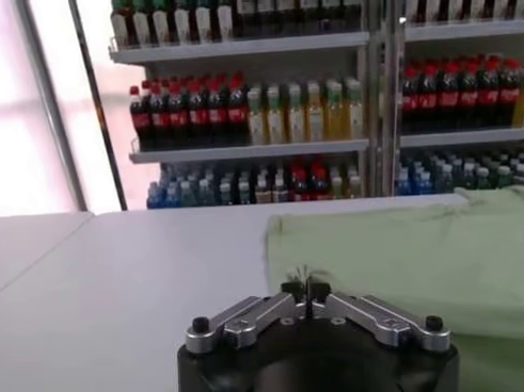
Going straight from the shirt at (x=476, y=266) to the spot at (x=39, y=282) covers 544 millimeters.
Of the two, the shirt at (x=476, y=266) and the spot at (x=302, y=189), the one nearest the camera is the shirt at (x=476, y=266).
The spot at (x=472, y=244) is at a depth of 438 millimeters.
